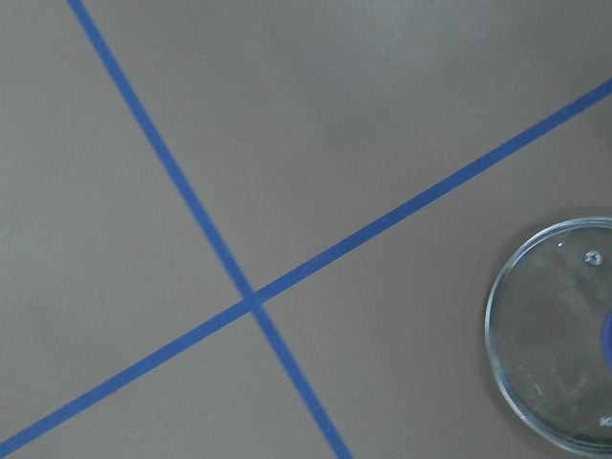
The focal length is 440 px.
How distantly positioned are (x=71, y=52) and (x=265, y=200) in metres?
0.199

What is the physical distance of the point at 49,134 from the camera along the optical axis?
0.351 m

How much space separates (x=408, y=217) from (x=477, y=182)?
0.061m

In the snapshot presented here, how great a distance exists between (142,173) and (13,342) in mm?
162

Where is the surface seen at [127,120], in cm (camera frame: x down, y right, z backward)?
(-8.8, -14.2, -35.2)

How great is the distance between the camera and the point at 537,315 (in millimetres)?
336

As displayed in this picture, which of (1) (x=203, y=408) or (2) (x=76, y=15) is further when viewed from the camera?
(2) (x=76, y=15)

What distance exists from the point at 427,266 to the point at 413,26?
194mm

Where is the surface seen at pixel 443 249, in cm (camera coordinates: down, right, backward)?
(1.4, 10.6, -34.2)

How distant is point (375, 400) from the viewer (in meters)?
0.332

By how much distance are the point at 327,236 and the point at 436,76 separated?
0.156 meters

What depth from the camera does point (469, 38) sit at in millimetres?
357

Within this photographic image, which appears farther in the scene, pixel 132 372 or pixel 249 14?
pixel 249 14

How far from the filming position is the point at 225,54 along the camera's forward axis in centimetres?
35.7

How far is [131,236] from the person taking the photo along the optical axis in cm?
34.4

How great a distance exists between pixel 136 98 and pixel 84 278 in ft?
0.482

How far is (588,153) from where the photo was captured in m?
0.348

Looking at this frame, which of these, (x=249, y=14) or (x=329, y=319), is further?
(x=249, y=14)

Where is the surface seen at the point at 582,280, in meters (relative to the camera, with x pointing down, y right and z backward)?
(0.038, 0.211, -0.338)

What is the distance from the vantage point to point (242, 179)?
0.348 metres

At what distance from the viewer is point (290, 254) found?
0.342 meters
